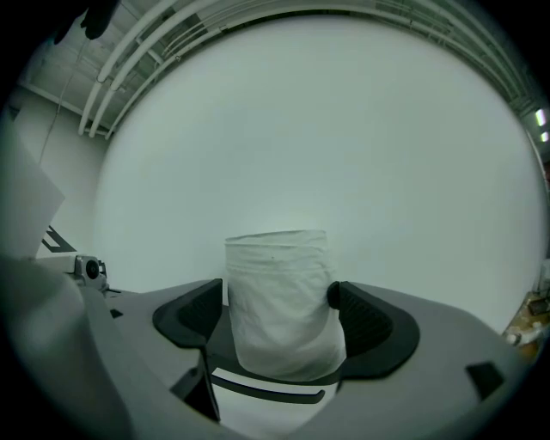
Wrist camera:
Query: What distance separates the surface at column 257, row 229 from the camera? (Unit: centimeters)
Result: Looks like 18.2 centimeters.
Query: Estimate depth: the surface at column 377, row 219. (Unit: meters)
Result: It's 0.147 meters away.
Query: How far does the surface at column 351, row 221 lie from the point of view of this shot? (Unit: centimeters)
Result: Depth: 15.5 centimeters.
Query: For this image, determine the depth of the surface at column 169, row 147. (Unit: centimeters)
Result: Maybe 25.5 centimeters.
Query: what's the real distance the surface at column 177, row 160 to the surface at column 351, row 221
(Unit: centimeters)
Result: roughly 35.9 centimeters
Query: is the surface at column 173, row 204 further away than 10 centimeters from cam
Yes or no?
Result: yes
